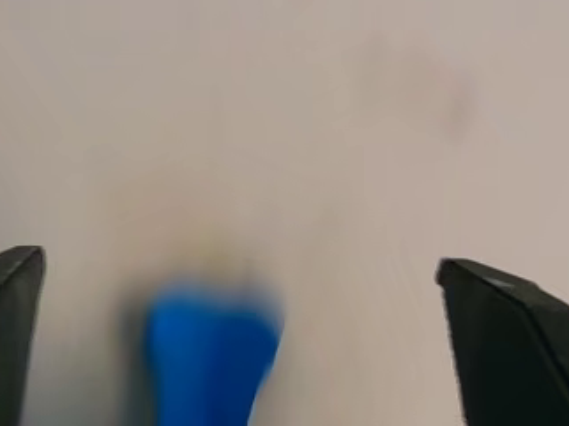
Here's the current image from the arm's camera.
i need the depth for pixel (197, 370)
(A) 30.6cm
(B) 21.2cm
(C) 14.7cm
C
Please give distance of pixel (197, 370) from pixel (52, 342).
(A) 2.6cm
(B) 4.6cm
B
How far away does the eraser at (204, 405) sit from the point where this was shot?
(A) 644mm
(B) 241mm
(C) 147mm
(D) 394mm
C
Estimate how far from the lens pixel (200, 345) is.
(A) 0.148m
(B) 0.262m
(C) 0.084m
A
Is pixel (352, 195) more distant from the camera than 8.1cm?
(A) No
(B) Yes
B
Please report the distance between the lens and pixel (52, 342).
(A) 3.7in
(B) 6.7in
B
